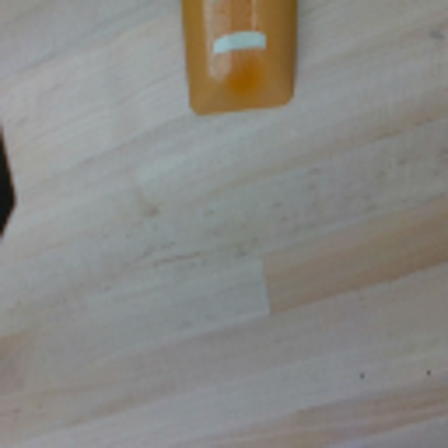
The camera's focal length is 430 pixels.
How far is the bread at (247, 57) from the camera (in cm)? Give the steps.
Physical size ≈ 4.5 cm
Edges: (187, 57), (295, 57)
Size in the image = 295 − 187 = 108 px
Distance from the camera = focal length × physical size / size in the image = 430 × 4.5 / 108 = 17.9 cm
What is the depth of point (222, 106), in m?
0.19
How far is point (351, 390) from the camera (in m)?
0.30
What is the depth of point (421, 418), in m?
0.32
